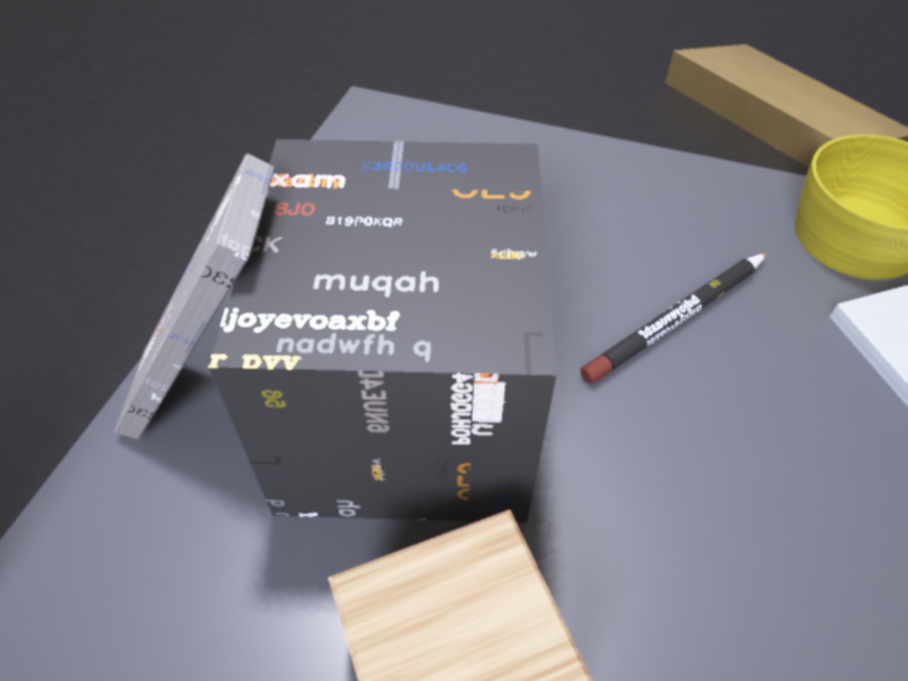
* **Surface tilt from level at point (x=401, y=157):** 0 deg
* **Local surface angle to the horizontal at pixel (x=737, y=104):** 90 deg
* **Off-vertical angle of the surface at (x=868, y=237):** 5 deg
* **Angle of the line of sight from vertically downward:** 39 deg
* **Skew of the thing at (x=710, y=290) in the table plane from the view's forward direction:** 52 deg
